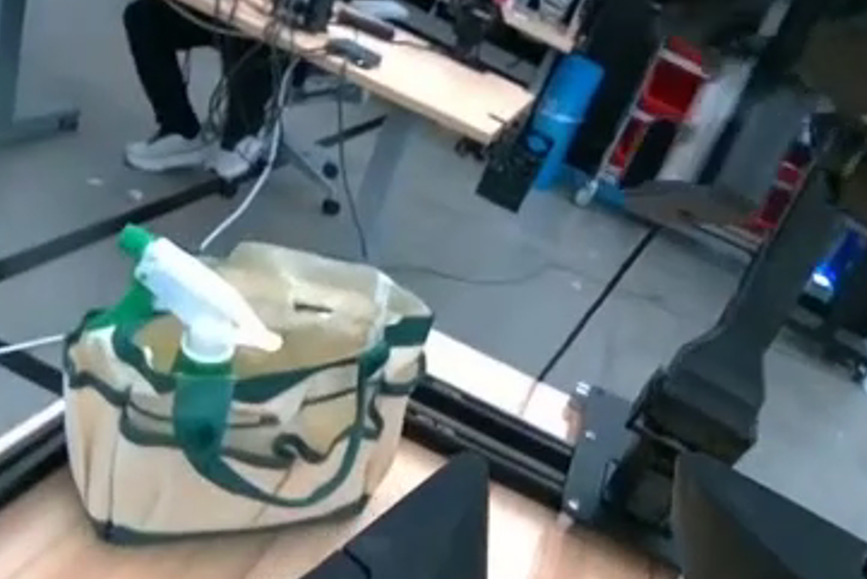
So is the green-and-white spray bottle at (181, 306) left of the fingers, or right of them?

Left.

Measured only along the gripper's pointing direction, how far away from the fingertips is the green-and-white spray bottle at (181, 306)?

28.8cm.

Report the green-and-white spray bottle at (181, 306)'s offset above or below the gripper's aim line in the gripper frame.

Down by 5.5cm.

